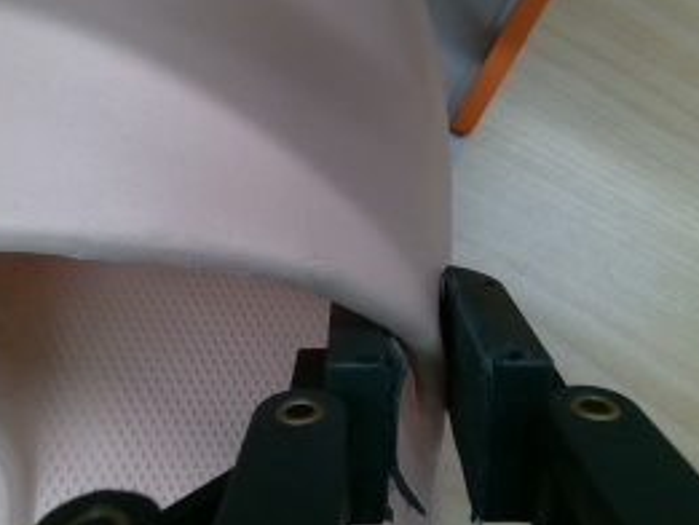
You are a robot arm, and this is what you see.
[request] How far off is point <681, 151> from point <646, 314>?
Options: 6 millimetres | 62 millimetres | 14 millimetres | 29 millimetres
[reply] 62 millimetres
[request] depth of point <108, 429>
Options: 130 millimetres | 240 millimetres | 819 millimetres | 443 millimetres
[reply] 130 millimetres
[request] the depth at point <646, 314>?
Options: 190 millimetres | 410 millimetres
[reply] 190 millimetres
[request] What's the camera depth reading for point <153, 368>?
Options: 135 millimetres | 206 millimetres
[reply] 135 millimetres
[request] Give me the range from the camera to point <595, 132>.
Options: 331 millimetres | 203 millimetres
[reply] 203 millimetres
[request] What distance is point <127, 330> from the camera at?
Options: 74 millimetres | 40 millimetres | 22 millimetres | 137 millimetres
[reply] 137 millimetres
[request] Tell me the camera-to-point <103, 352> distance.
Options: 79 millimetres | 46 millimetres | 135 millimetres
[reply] 135 millimetres
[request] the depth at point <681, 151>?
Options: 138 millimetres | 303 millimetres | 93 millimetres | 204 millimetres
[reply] 204 millimetres
